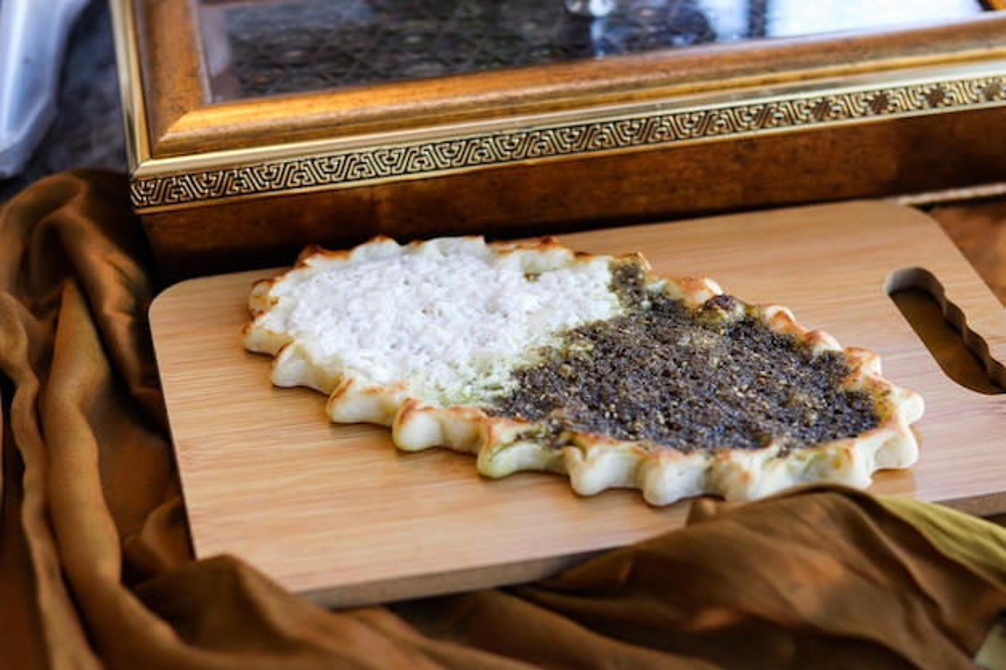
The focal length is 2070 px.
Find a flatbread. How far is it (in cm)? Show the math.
Location: (580, 367)
Endpoints: (253, 309), (913, 434)
Apparent size = sqrt((913 - 253)^2 + (434 - 309)^2) = 672 px
Physical size: about 23.5 cm
Distance from the camera = focal length * physical size / apparent size = 2070 * 23.5 / 672 = 72.4 cm
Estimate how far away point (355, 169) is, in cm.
80.1
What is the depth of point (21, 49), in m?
0.94
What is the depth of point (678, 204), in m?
0.84
